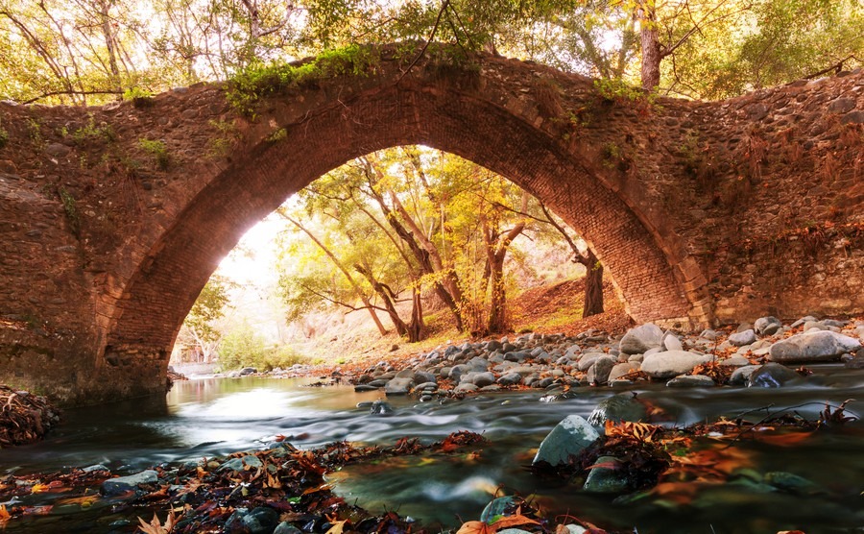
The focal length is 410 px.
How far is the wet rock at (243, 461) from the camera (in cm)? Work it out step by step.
Opposite edges: (219, 468), (262, 462)
Physical span ≈ 24.2 cm
Apparent span = √((262 − 219)² + (468 − 462)²) = 43 px
Depth = focal length × physical span / apparent span = 410 × 24.2 / 43 = 230.7 cm
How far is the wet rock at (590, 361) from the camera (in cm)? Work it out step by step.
Opposite edges: (578, 370), (602, 352)
Physical span ≈ 37.8 cm
Apparent span = √((602 − 578)² + (370 − 352)²) = 30 px
Depth = focal length × physical span / apparent span = 410 × 37.8 / 30 = 516.6 cm
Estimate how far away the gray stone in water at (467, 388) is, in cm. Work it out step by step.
Opposite edges: (453, 389), (478, 388)
Physical span ≈ 30.5 cm
Apparent span = √((478 − 453)² + (389 − 388)²) = 25 px
Depth = focal length × physical span / apparent span = 410 × 30.5 / 25 = 500.2 cm
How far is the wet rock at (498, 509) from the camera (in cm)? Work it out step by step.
Opposite edges: (480, 516), (517, 499)
Physical span ≈ 14.6 cm
Apparent span = √((517 − 480)² + (516 − 499)²) = 41 px
Depth = focal length × physical span / apparent span = 410 × 14.6 / 41 = 146.0 cm
